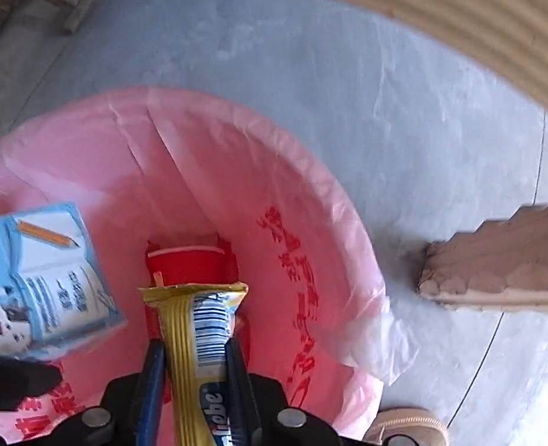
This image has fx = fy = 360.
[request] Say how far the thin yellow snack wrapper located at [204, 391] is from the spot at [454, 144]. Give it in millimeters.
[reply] About 490 millimeters.
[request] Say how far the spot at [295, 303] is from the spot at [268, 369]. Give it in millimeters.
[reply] About 72 millimeters.
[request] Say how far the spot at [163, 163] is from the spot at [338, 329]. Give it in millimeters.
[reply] About 149 millimeters.
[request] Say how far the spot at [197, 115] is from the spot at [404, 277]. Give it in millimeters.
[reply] About 343 millimeters.
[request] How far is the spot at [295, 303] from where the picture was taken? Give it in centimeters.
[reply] The camera is 29.2 centimeters from the spot at [295, 303].
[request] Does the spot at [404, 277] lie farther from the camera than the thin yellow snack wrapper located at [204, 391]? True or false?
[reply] true
